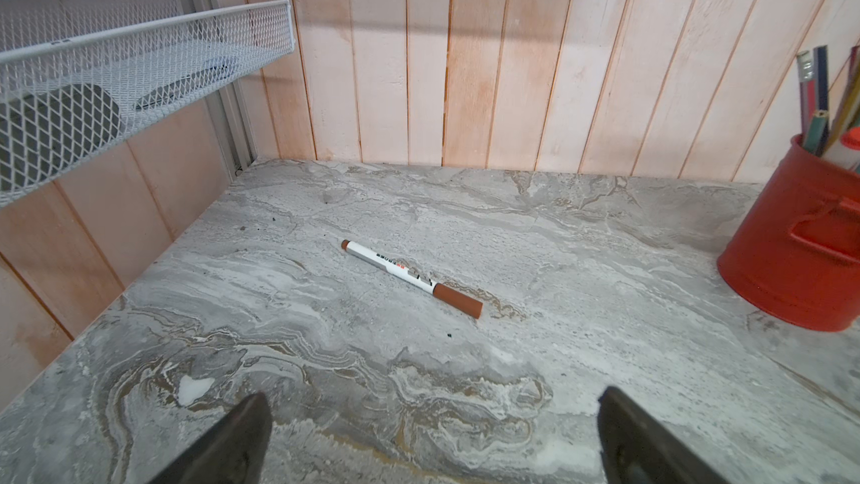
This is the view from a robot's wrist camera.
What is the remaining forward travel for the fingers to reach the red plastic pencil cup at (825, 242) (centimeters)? 13.4 cm
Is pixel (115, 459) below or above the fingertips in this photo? below
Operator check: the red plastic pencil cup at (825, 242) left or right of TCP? right
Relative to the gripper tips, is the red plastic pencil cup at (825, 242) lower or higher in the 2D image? higher
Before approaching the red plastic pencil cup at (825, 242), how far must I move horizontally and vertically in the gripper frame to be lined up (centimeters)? 27.0 cm to the right, then 3.2 cm down
